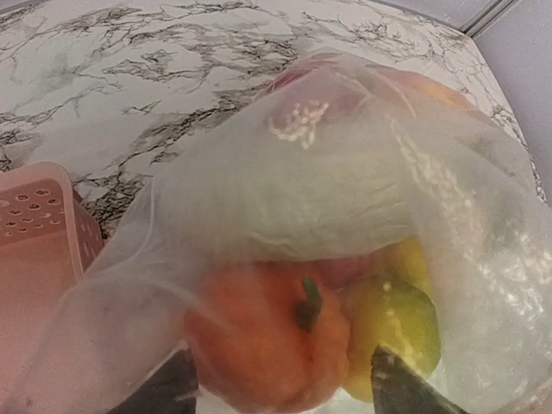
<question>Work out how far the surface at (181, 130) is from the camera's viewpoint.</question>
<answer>9 inches</answer>
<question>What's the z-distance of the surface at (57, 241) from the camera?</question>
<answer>7 inches</answer>
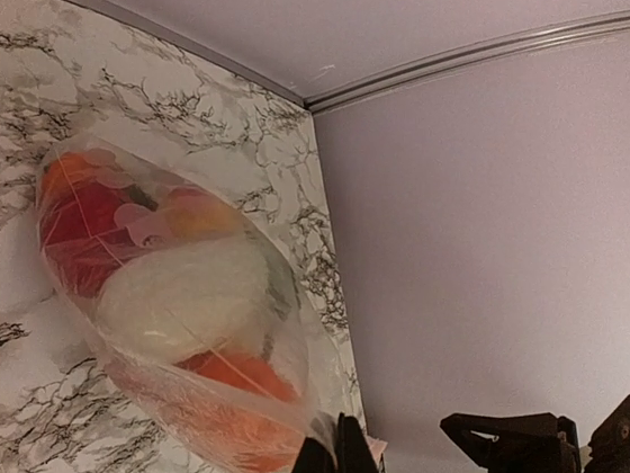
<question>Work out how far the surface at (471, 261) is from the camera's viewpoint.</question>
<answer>25 inches</answer>
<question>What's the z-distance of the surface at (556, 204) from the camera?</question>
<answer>22 inches</answer>
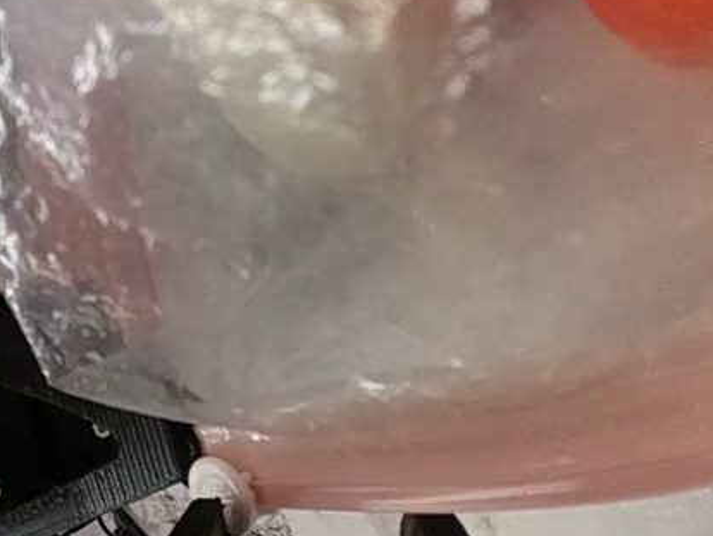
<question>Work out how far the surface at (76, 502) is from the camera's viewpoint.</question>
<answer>4 inches</answer>
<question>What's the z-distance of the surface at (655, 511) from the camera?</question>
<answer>4 inches</answer>
